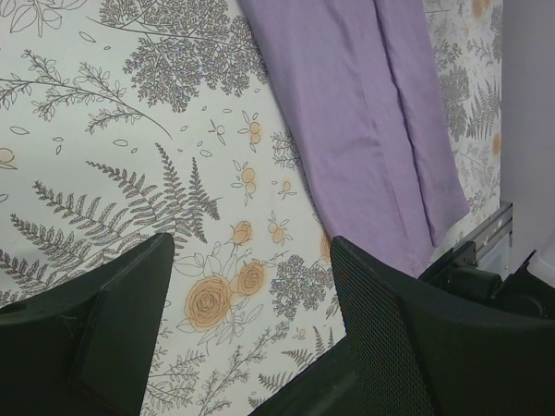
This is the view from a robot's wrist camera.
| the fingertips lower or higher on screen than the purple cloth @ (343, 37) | lower |
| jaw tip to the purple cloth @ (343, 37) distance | 26.2 cm |
